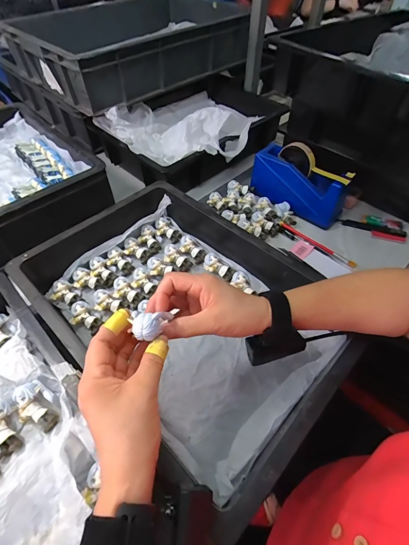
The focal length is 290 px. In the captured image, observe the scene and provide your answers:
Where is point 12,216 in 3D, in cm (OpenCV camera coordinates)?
(-32.4, -9.4, 48.4)

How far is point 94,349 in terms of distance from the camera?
0.814ft

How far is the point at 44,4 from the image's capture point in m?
1.649

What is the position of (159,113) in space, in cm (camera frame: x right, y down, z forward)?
(-13.3, -46.6, 83.9)

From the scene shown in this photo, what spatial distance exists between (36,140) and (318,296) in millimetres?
734

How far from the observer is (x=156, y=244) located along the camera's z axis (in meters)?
0.563

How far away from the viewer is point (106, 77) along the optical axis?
2.092ft

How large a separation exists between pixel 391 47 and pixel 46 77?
2.652ft

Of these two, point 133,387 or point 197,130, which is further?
point 197,130

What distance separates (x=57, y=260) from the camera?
1.740ft

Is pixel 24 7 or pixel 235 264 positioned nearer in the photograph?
pixel 235 264

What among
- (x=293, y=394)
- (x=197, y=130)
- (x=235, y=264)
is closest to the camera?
(x=293, y=394)

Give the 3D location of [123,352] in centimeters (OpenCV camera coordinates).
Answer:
(-8.2, 8.2, 29.1)

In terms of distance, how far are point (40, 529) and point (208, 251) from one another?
434 millimetres

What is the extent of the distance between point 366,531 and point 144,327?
24.2 centimetres

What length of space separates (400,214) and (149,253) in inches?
20.33

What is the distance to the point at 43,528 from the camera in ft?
0.952

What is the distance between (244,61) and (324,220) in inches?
21.07

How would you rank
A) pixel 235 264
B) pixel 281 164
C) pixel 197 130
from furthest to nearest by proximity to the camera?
pixel 197 130, pixel 281 164, pixel 235 264

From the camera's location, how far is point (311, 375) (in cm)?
38.7

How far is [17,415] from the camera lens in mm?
351

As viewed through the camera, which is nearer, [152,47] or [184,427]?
[184,427]

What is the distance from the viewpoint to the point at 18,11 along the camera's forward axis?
160.9 centimetres
